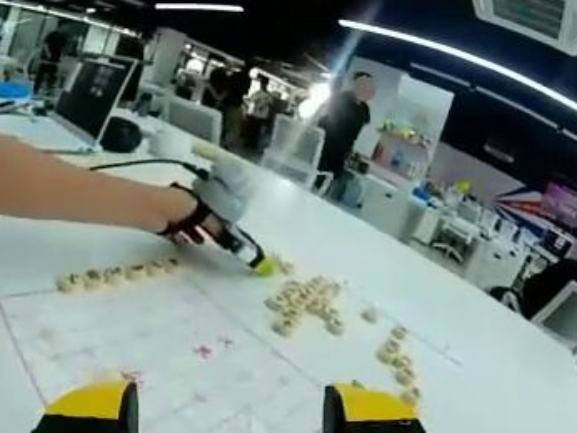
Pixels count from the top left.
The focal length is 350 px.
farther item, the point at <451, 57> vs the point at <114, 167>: the point at <451, 57>
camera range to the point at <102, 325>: 0.300 m
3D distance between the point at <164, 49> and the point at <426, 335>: 5.574 m
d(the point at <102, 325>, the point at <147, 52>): 5.700 m
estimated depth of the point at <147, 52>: 4.868 m
